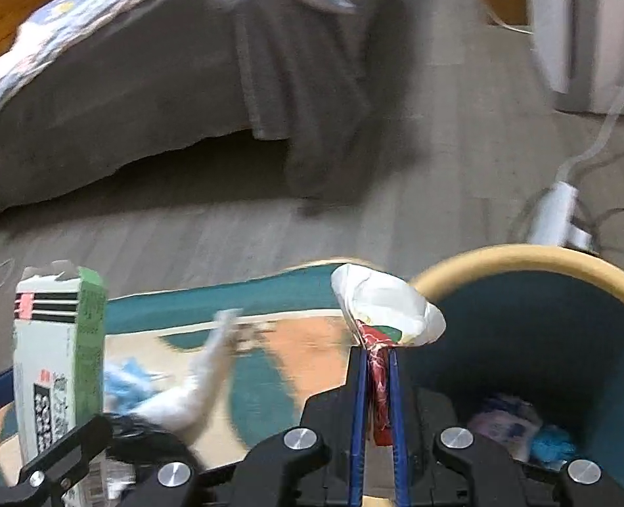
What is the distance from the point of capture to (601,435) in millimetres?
299

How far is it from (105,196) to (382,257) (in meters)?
0.930

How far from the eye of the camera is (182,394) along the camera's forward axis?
314mm

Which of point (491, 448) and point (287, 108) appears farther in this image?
point (287, 108)

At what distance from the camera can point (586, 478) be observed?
2.03 inches

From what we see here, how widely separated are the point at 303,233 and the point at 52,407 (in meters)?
0.630

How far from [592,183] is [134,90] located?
97.2 centimetres

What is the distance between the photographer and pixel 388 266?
0.652 meters

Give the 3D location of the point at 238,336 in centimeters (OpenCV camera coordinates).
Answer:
(-6.6, 7.3, 35.1)

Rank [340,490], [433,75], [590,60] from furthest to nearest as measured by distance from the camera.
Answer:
[433,75] > [590,60] > [340,490]

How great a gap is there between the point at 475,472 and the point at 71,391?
0.168m

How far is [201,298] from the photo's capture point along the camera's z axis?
39.1 centimetres

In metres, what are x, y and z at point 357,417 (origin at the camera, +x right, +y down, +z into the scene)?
(0.009, 0.036, 0.083)

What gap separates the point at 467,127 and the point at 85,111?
940mm

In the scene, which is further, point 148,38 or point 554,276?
point 148,38

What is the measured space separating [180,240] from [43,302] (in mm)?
723

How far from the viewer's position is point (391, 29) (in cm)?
136.2

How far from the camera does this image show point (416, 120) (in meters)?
0.899

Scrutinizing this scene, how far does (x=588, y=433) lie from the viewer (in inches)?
12.85

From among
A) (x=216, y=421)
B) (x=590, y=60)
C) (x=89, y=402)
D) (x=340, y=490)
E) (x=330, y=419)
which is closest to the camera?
(x=340, y=490)

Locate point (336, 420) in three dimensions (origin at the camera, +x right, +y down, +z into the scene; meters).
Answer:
(0.005, 0.037, 0.083)

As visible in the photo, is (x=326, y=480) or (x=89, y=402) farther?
(x=89, y=402)

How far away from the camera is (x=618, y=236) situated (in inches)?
21.02
